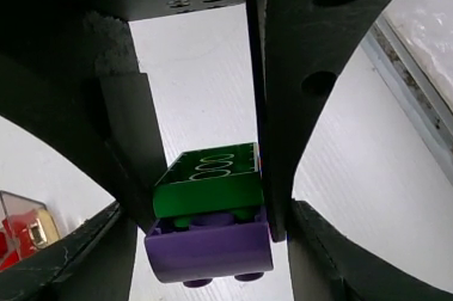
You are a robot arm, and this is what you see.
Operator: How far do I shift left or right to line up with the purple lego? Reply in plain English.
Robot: 0.4cm right, roughly.
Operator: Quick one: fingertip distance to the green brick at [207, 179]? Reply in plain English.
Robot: 1.9cm away.
